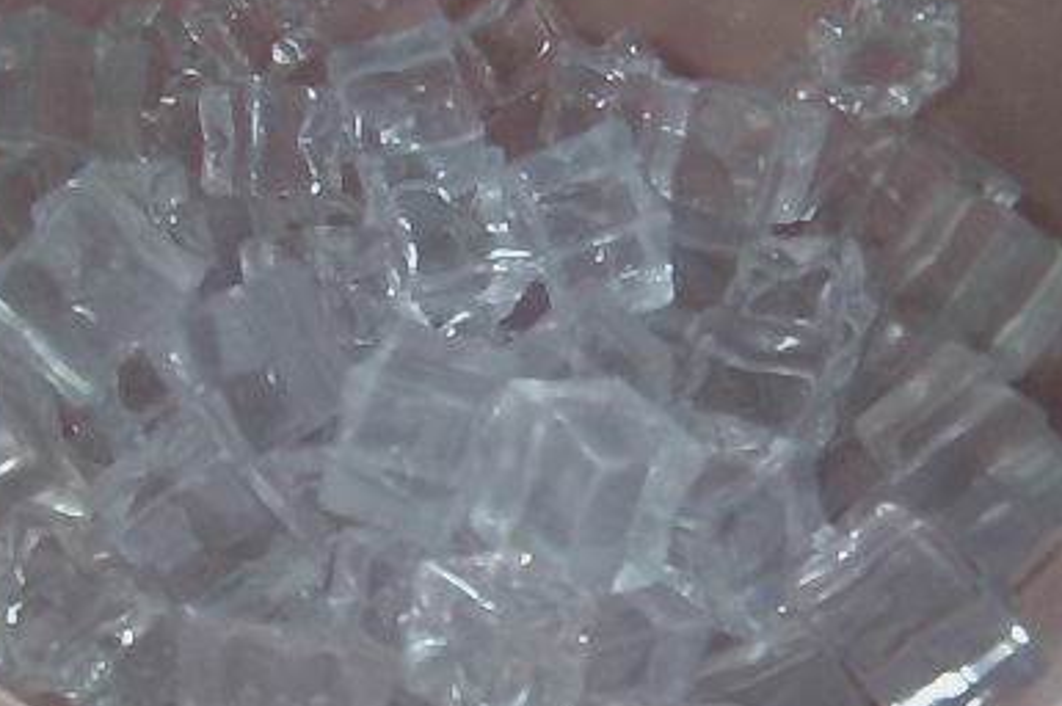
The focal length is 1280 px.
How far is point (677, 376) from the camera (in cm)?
19.8
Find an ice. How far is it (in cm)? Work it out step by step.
Pixel: (919, 624)
Endpoints: (842, 538), (986, 702)
Apparent size = √((986 - 842)² + (702 - 538)²) = 218 px
Actual size ≈ 2.8 cm
Depth = focal length · actual size / apparent size = 1280 · 2.8 / 218 = 16.4 cm
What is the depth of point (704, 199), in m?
0.217
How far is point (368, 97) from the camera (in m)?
0.216
